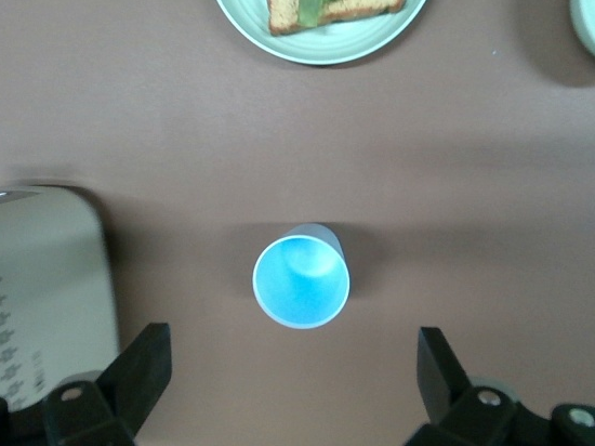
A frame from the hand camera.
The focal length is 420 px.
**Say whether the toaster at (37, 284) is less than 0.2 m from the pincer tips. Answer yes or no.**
no

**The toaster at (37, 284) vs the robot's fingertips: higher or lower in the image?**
higher

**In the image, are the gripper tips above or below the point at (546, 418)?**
above

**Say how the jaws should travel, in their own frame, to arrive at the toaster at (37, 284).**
0.207 m to the left / 0.023 m down / 0.152 m forward

